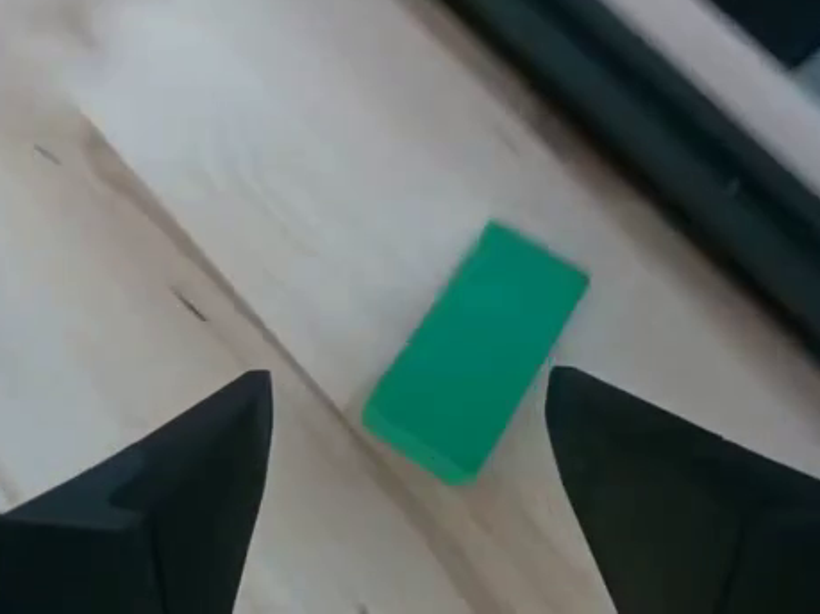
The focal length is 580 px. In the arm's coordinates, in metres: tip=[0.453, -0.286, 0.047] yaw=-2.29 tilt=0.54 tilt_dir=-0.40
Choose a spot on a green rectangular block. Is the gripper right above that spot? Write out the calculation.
Green rectangular block: pixel (476, 350)
Going straight down, the gripper lands at: (420, 391)
Gap right in the image ≈ 0.013 m
Gap up in the image ≈ 0.010 m
Image right, in the arm's axes = (cos(yaw), sin(yaw)) = (cos(-2.29), sin(-2.29)) = (-0.659, -0.752)
Image up, in the arm's axes = (-sin(yaw), cos(yaw)) = (0.752, -0.659)
Move = gap right · image right + gap up · image up = 0.013 · (-0.659, -0.752) + 0.010 · (0.752, -0.659) = (-0.001, -0.016) m
Goal = tip + move = (0.453, -0.286) + (-0.001, -0.016) = (0.452, -0.302) m
Length of the move = √((-0.001)² + (-0.016)²) = 0.016 m
Lined up (within 0.02 m)? 0.016 < 0.02, so yes
